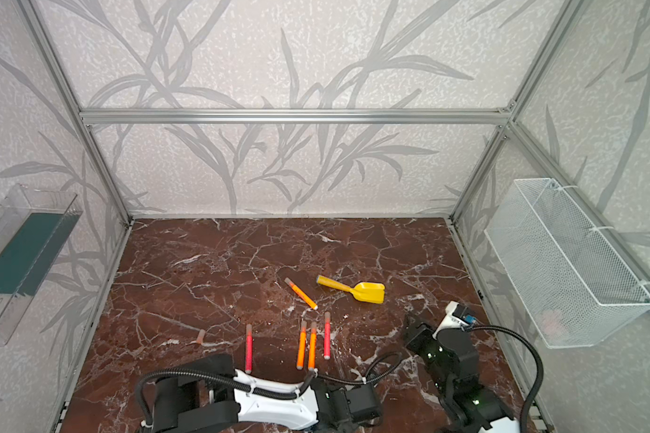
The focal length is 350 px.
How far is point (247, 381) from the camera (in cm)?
49.0
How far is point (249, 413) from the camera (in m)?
0.47
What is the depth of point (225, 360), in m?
0.48
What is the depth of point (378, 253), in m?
1.14
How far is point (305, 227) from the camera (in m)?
1.21
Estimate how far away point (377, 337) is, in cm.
95.0
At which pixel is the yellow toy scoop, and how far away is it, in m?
(367, 292), 1.035 m
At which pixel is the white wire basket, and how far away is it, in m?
(573, 284), 0.646 m
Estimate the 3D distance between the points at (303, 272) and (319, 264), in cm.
6.2
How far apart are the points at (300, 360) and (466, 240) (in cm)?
76.9
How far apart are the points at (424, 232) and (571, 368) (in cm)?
54.4
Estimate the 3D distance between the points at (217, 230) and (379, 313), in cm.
59.6
